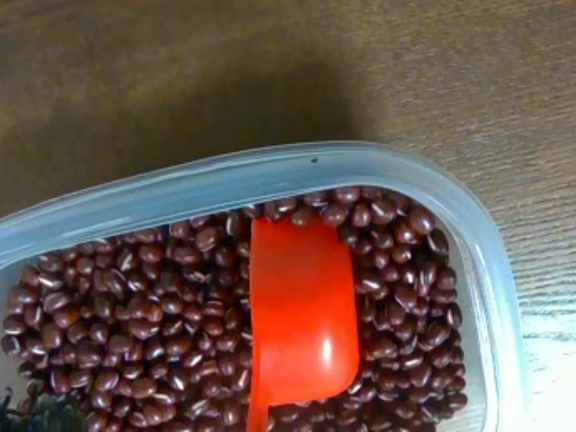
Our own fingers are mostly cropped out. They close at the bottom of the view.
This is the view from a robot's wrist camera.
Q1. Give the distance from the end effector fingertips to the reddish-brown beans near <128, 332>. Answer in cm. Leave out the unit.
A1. 9.7

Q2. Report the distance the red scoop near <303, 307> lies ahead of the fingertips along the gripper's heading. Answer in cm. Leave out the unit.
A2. 5.2

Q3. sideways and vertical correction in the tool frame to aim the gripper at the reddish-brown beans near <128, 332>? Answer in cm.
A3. 6.9 to the left / 2.5 down

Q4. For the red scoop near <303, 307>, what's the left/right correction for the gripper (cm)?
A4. 1.4 to the left

